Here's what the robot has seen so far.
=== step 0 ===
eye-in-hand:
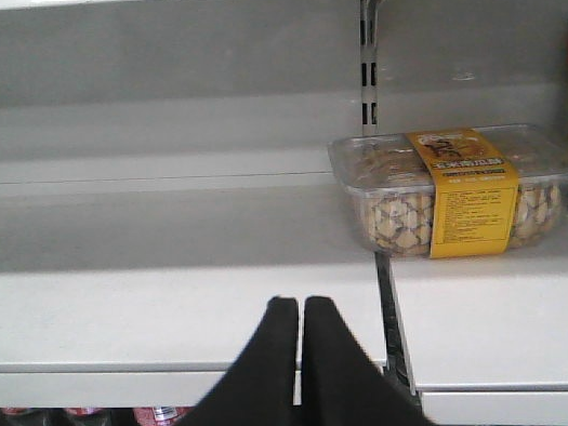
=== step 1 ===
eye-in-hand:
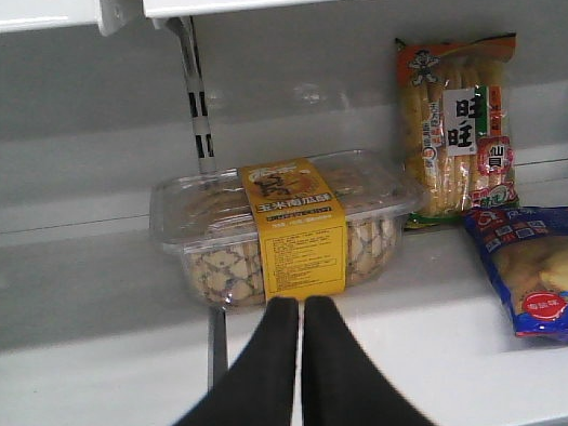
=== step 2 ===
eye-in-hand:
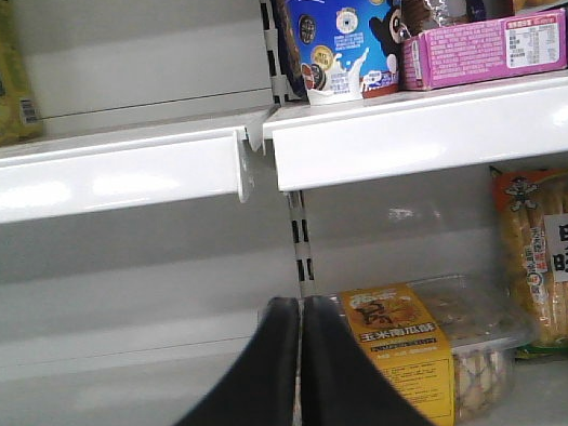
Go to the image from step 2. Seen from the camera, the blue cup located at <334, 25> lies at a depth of 357 millimetres.
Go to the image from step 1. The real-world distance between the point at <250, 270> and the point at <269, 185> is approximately 87 millimetres.
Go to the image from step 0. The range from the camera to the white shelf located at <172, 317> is 482 millimetres.
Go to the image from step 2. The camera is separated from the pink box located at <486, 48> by 318 millimetres.
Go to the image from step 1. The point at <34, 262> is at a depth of 603 millimetres.
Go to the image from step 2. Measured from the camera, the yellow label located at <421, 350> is 446 millimetres away.
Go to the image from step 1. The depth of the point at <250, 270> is 462 millimetres.
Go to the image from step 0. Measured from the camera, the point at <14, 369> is 453 millimetres away.
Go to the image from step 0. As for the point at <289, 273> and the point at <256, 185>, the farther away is the point at <256, 185>.
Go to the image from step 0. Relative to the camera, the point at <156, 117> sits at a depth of 705 millimetres.
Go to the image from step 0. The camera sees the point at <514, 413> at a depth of 380 millimetres.
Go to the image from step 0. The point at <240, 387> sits 81 millimetres from the camera.
